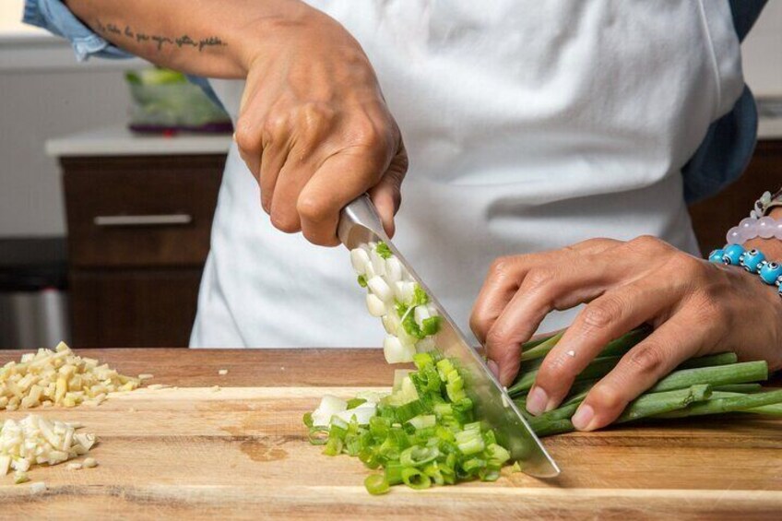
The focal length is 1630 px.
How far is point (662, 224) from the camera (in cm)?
118.2
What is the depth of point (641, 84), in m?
1.16
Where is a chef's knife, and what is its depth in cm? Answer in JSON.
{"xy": [462, 353], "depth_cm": 98.7}
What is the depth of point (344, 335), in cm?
118.4
